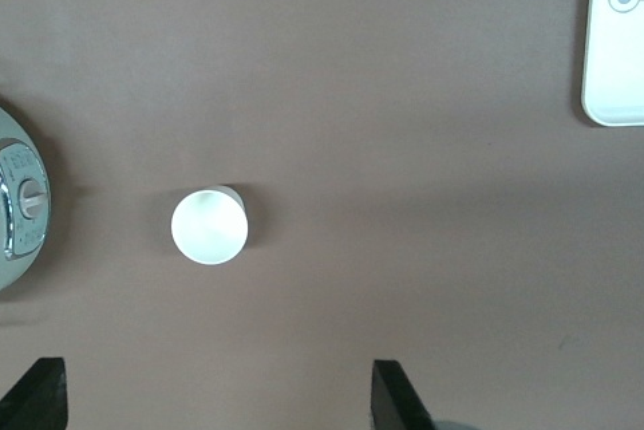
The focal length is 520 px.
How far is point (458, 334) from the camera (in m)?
0.614
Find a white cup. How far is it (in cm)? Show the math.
Position in the image: (210, 220)
Opposite edges: (200, 190), (218, 263)
Span in the image = √((218 − 200)² + (263 − 190)²) = 75 px
True span ≈ 7.5 cm
Depth = focal length × true span / span in the image = 520 × 7.5 / 75 = 52.0 cm
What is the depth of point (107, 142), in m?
0.595
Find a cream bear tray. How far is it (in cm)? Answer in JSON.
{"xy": [629, 66], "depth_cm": 54.2}
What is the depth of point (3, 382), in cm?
66.4
